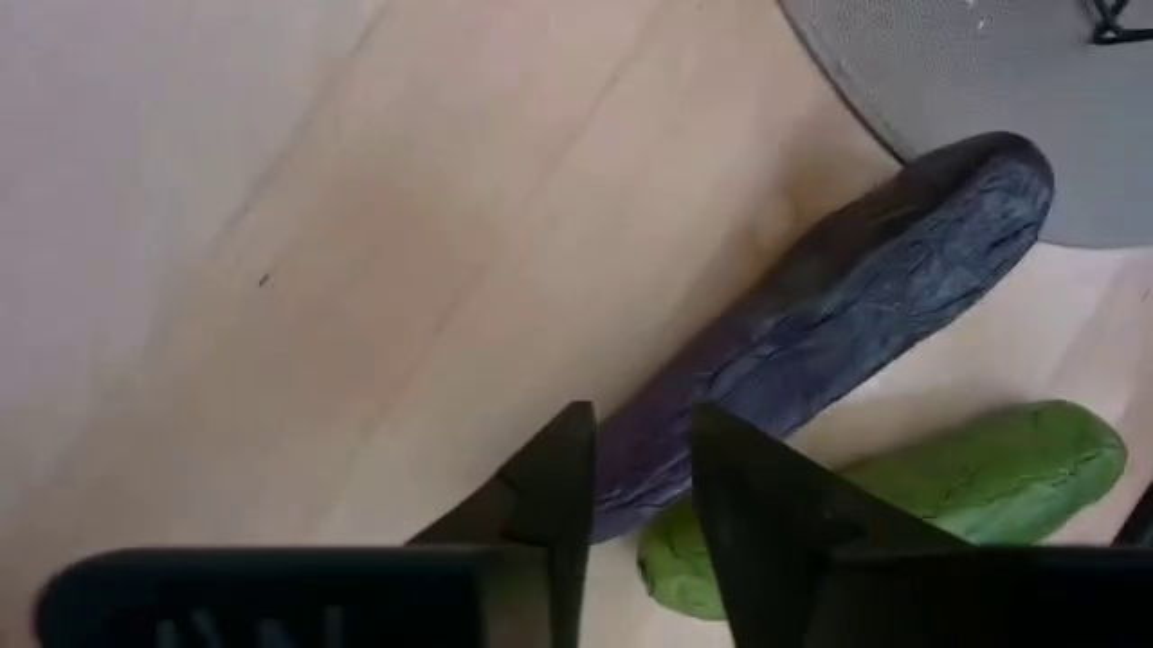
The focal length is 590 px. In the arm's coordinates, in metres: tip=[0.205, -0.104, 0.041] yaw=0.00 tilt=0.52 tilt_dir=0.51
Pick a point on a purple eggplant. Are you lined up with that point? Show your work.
Purple eggplant: pixel (898, 261)
Where the gripper would land: (561, 396)
Error right in the image ~ 0.063 m
Error up in the image ~ 0.032 m
Image right, in the arm's axes = (cos(yaw), sin(yaw)) = (cos(0.00), sin(0.00)) = (1.000, 0.000)
Image up, in the arm's axes = (-sin(yaw), cos(yaw)) = (0.000, 1.000)
Move = error right * image right + error up * image up = 0.063 * (1.000, 0.000) + 0.032 * (0.000, 1.000) = (0.063, 0.032) m
New position = tip + move = (0.205, -0.104) + (0.063, 0.032) = (0.268, -0.072) m
Distance to move = sqrt(0.063**2 + 0.032**2) = 0.071 m
Lined up (within 0.02 m)? 0.071 >= 0.02, so no
